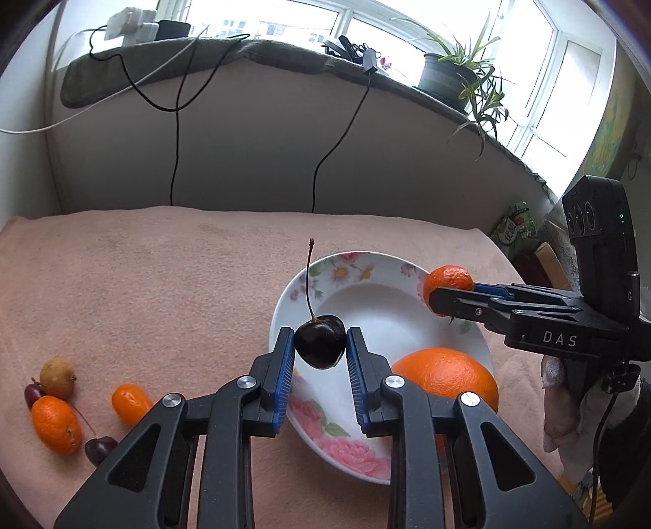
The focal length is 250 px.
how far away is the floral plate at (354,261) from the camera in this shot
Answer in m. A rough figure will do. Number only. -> 0.20
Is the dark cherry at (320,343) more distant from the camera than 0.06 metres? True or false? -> True
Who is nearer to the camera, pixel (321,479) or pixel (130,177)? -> pixel (321,479)
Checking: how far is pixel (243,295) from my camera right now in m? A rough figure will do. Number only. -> 0.19
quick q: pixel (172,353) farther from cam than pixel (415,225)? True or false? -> False
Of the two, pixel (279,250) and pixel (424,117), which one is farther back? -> pixel (424,117)
